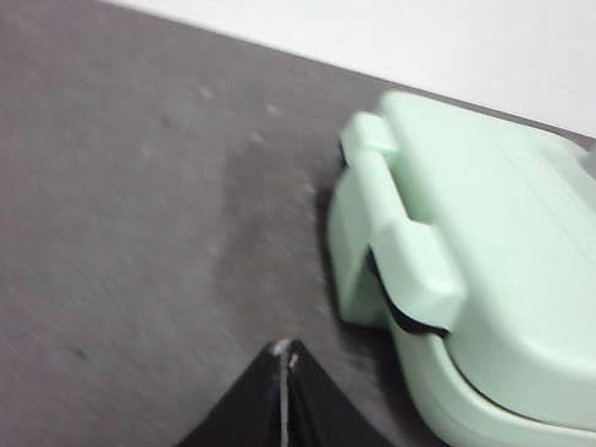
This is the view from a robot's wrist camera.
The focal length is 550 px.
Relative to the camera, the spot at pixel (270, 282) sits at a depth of three hundred twenty-three millimetres.
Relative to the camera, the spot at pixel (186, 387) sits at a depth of two hundred forty-seven millimetres.
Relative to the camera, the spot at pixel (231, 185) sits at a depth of three hundred ninety-eight millimetres.
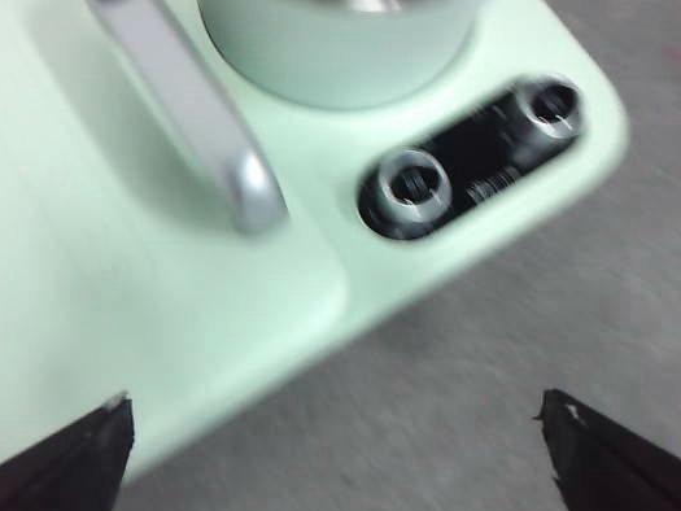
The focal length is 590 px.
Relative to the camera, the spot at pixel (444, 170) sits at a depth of three hundred five millimetres.
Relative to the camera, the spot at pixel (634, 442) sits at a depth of ninety-five millimetres.
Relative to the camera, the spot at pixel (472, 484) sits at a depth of three hundred nineteen millimetres.
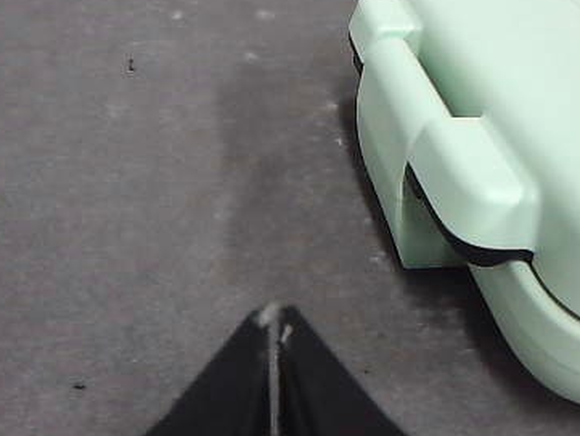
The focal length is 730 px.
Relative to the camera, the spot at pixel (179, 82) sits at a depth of four hundred thirty-nine millimetres.
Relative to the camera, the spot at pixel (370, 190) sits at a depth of three hundred sixty millimetres.
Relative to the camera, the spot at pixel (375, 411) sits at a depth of ninety millimetres.
